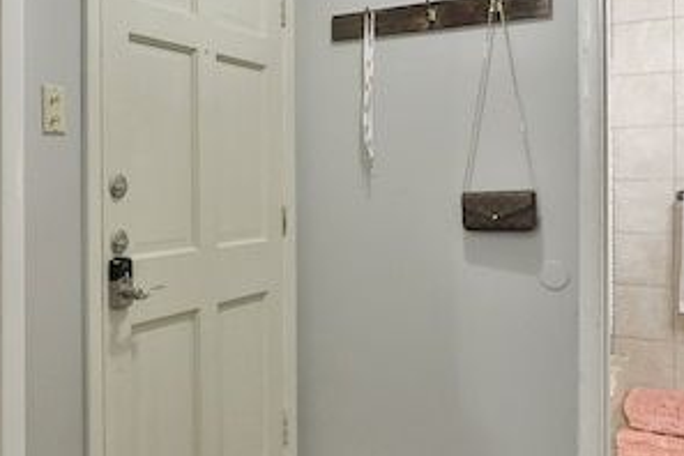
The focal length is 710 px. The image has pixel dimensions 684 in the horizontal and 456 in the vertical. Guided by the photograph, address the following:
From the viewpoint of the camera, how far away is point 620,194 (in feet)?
15.1

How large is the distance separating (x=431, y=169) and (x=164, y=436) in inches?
47.8

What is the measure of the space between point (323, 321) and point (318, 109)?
2.55 ft

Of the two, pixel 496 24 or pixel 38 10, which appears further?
pixel 496 24

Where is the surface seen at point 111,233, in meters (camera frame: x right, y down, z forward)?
(-0.60, 0.02, 1.80)

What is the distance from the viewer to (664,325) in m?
4.54

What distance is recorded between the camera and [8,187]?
4.86 ft

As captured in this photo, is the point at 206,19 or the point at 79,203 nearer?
the point at 79,203

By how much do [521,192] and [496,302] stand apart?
36 centimetres

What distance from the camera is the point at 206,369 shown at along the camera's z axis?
2202mm

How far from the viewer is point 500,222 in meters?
2.35

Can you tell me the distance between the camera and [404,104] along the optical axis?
250cm

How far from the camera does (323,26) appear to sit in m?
2.60

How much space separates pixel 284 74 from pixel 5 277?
1.36 m

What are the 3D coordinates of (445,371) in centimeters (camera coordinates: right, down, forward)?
(32, 47, 250)

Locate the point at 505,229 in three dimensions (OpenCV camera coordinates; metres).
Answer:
(0.49, 0.00, 2.36)

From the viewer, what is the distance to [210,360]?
7.29ft

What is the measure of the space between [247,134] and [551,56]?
0.97 meters

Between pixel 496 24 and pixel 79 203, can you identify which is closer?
pixel 79 203

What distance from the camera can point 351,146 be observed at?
8.50 ft

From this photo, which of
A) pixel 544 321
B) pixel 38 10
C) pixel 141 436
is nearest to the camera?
pixel 38 10

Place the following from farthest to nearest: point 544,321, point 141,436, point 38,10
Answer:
1. point 544,321
2. point 141,436
3. point 38,10

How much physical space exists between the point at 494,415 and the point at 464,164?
80 centimetres
